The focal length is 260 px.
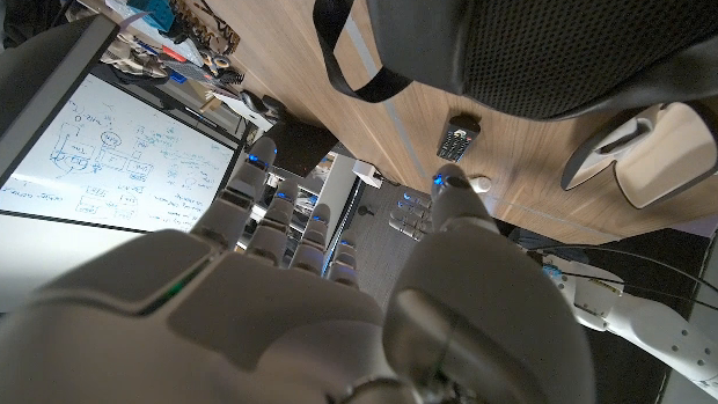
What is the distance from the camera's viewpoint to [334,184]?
2.226m

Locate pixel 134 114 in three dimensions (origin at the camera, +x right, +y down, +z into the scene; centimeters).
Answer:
(-137.6, -49.8, 154.8)

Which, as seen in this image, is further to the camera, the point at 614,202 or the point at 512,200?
the point at 512,200

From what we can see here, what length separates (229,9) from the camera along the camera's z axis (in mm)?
402

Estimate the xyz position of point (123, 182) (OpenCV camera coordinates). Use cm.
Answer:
(-150.2, -11.5, 159.8)

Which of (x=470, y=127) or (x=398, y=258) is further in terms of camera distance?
(x=398, y=258)

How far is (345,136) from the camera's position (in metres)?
0.762

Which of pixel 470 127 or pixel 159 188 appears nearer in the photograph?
pixel 470 127

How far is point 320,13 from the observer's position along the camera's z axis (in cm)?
20.1

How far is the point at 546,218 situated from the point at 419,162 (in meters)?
0.347

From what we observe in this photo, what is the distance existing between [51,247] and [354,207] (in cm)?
218.2

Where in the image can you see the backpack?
(543, 44)

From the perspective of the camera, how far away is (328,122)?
70.7 cm

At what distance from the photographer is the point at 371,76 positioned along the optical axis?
40.8cm

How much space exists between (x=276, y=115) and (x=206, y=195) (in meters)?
1.521

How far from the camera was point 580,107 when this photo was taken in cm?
17.5

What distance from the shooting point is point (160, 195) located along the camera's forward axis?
1805mm

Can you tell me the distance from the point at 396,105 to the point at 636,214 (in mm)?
445
